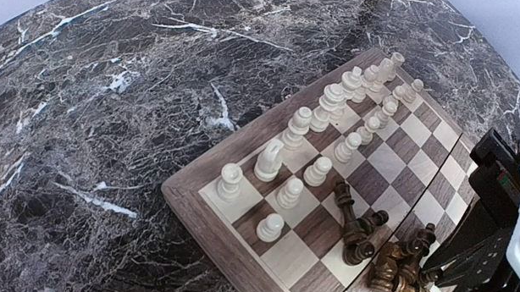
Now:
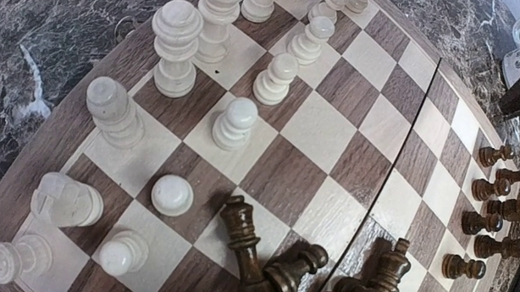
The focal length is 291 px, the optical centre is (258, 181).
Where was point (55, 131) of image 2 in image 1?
[251, 132]
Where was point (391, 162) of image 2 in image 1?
[425, 185]
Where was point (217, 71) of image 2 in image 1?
[337, 124]
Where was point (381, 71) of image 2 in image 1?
[422, 136]
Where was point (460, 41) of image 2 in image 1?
[483, 125]
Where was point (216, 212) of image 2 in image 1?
[333, 190]
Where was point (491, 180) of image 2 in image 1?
hidden
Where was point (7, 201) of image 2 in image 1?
[214, 159]
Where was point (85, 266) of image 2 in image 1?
[258, 202]
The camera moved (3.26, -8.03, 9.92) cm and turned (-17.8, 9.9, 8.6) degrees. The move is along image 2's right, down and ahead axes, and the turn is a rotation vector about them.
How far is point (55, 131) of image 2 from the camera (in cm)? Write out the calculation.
Same point in image 1: (251, 132)
Lens distortion: too large to triangulate
Depth ~ 10.2 cm
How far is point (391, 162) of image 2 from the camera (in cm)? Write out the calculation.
Same point in image 1: (425, 185)
Lens distortion: too large to triangulate
Depth ~ 14.4 cm
